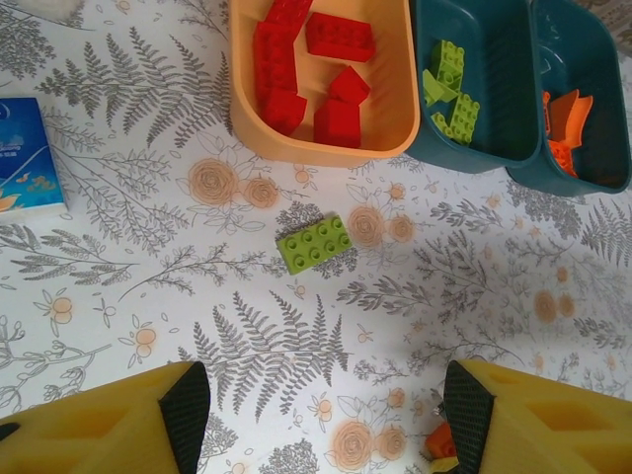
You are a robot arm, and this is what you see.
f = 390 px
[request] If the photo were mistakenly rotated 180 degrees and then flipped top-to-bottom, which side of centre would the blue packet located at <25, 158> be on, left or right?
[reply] right
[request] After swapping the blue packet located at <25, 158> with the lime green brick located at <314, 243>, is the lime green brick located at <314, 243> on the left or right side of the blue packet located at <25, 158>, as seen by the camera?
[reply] left
